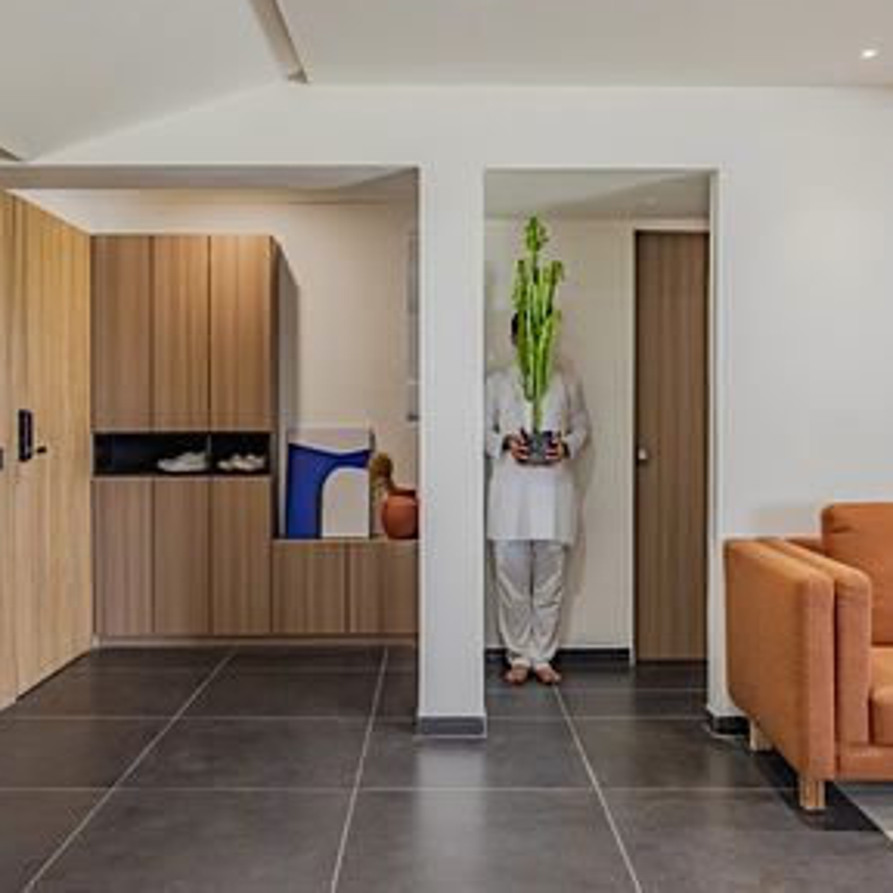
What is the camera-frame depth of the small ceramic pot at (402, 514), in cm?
558.6
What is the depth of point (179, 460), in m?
5.60
